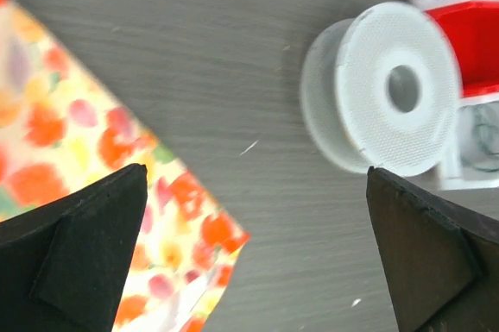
How much approach distance remains between the fingertips and the spool? (Unit: mm) Answer in JSON.
Answer: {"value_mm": 222}
What's the distance from my viewpoint to the floral cloth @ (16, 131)? (Unit: mm) Answer in JSON.
Answer: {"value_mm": 284}
The floral cloth, left of the hand or right of it? Answer in JSON.
Answer: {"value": "left"}
